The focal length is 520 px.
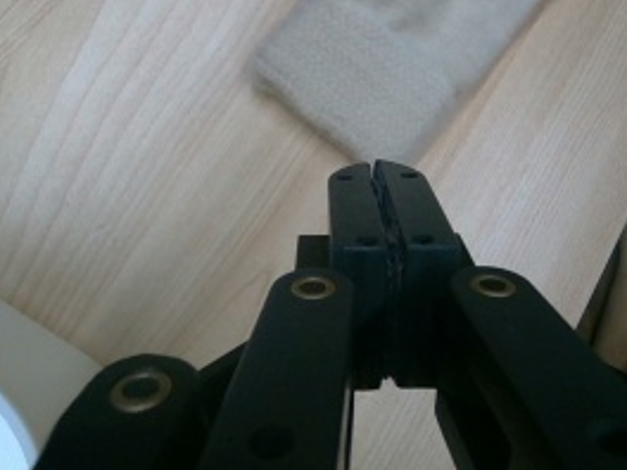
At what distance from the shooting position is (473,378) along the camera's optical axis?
0.072m

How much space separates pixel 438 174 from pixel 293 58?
7.9cm

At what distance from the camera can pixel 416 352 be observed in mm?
90

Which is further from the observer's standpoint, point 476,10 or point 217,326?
point 476,10

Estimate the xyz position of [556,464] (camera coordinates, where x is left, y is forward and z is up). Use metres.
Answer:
(-0.023, 0.049, -0.022)

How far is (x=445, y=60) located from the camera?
225 mm

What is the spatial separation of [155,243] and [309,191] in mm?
66

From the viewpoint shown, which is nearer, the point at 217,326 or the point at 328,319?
the point at 328,319

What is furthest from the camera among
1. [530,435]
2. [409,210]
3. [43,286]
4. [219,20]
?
[219,20]

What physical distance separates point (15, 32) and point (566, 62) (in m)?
0.244

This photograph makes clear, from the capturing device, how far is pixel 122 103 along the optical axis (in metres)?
0.214

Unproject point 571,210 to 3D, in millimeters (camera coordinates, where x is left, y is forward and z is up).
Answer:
(-117, 229, 11)

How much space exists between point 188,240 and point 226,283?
0.075 feet

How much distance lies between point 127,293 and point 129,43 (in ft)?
0.341

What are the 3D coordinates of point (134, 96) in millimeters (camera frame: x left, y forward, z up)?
(74, 215, 58)

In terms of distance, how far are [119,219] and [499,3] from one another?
0.643ft

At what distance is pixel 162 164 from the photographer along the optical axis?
212mm

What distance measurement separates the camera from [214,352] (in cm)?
20.6

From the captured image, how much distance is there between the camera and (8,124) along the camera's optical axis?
208mm

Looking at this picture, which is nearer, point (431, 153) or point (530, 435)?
point (530, 435)

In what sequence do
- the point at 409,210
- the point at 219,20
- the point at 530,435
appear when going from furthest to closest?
the point at 219,20, the point at 409,210, the point at 530,435

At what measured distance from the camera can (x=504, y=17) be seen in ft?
0.767

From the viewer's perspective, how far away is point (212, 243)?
0.691 feet
